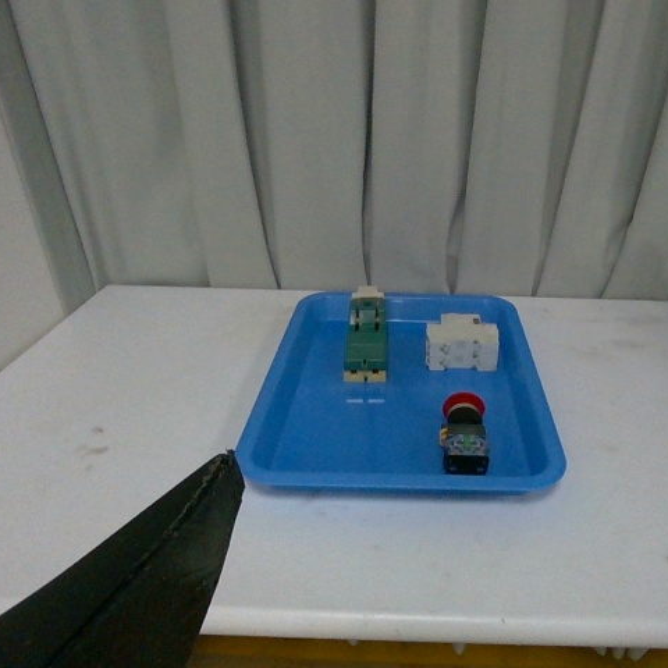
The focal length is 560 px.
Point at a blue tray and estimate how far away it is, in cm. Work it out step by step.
Location: (311, 436)
Opposite edges: (262, 389), (544, 396)
Size in pixels = √((544 - 262)² + (396 - 389)²) = 282 px
Real size ≈ 25.7 cm
Distance from the camera = focal length · real size / size in pixels = 560 · 25.7 / 282 = 51.0 cm
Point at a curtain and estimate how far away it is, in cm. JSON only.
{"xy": [311, 138], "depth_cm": 63.2}
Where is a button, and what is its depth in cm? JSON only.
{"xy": [464, 436], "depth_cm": 46.1}
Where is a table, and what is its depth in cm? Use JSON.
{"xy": [618, 557], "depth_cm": 40.1}
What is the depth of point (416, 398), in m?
0.557
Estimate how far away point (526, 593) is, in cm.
37.4
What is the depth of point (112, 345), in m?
0.635
